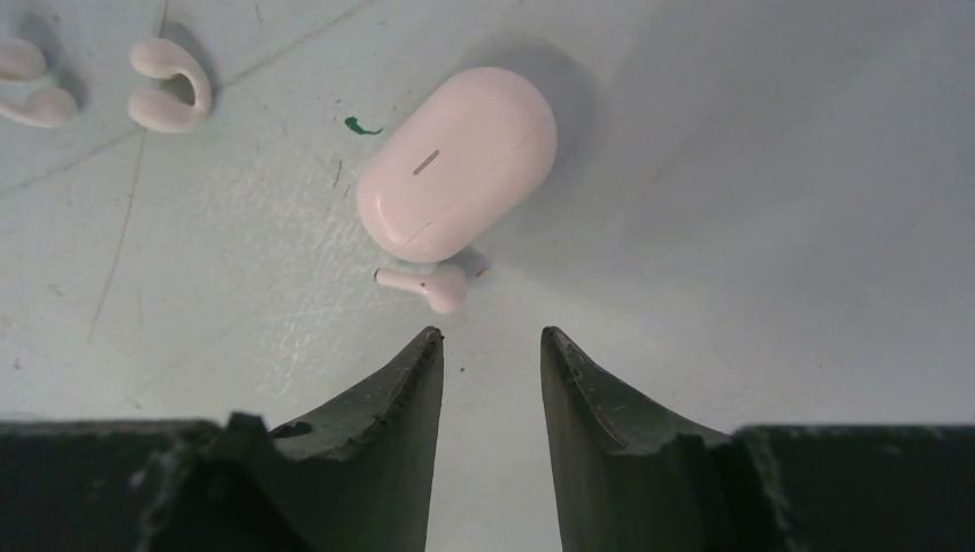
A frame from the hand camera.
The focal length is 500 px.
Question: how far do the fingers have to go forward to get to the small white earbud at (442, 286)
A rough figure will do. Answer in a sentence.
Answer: The along-axis distance from the fingertips to the small white earbud at (442, 286) works out to 3 centimetres.

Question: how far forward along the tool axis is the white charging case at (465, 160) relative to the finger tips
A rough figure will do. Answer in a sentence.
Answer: The remaining forward travel before the fingers are even with the white charging case at (465, 160) is 3 centimetres.

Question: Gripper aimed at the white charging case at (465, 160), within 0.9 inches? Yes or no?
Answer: no

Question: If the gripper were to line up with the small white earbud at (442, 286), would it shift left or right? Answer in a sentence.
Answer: Relative to the gripper, the small white earbud at (442, 286) is on the left.

